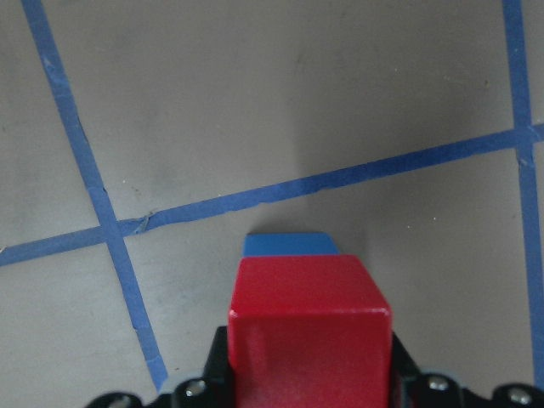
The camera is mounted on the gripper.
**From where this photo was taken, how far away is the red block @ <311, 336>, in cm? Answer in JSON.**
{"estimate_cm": 11.6}

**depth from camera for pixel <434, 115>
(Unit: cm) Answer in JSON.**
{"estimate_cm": 21.4}

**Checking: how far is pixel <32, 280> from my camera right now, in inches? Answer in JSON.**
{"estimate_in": 9.0}

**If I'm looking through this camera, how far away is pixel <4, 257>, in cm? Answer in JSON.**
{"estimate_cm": 22.4}

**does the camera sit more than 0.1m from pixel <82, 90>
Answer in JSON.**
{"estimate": true}

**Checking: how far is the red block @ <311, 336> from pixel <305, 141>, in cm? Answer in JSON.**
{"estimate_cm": 12.3}

